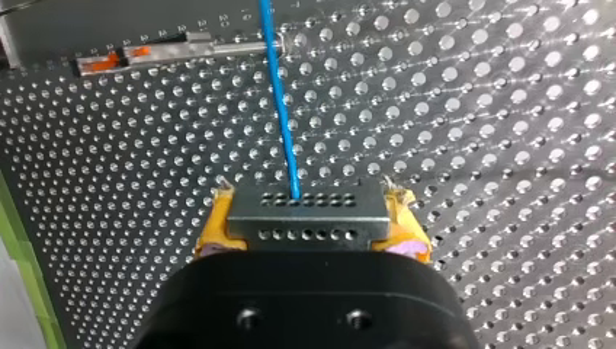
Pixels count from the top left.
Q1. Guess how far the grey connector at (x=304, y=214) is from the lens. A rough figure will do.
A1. 0.12 meters

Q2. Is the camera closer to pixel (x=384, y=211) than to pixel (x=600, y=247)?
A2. yes

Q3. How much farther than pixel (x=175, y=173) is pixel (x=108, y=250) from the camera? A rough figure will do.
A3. 0.07 meters

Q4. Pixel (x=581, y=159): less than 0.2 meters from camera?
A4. no

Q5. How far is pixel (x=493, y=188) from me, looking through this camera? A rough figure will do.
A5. 0.30 meters

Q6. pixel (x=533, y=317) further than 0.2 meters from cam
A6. yes

